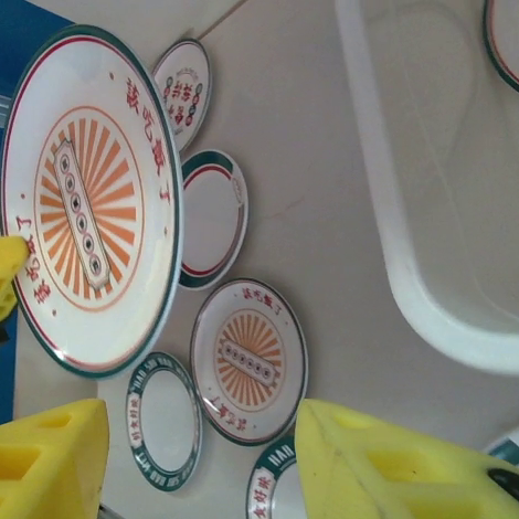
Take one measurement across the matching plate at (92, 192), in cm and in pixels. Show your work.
Actual size ≈ 16.8 cm
Opposite edges: (91, 27), (91, 377)
Size in the image = 377 - 27 = 350 px
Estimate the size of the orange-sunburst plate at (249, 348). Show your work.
Actual size ≈ 17.3 cm
Opposite edges: (226, 284), (273, 438)
Size in the image = √((273 - 226)² + (438 - 284)²) = 161 px
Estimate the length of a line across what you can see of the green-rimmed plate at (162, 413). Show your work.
Actual size ≈ 17.7 cm
Opposite edges: (163, 353), (163, 490)
Size in the image = 490 - 353 = 137 px
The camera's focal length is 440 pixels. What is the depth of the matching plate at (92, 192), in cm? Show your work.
Depth = focal length × actual size / size in the image = 440 × 16.8 / 350 = 21.1 cm
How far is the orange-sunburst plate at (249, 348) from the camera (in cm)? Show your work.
Depth = focal length × actual size / size in the image = 440 × 17.3 / 161 = 47.3 cm
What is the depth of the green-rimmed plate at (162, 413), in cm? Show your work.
Depth = focal length × actual size / size in the image = 440 × 17.7 / 137 = 56.8 cm
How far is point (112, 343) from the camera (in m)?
0.216
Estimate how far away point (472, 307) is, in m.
0.167
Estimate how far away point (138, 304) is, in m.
0.202
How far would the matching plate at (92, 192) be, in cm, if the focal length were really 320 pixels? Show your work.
Depth = focal length × actual size / size in the image = 320 × 16.8 / 350 = 15.4 cm
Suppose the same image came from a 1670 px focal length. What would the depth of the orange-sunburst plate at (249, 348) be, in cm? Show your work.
Depth = focal length × actual size / size in the image = 1670 × 17.3 / 161 = 179.4 cm
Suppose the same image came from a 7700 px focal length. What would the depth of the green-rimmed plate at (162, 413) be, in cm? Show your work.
Depth = focal length × actual size / size in the image = 7700 × 17.7 / 137 = 994.8 cm
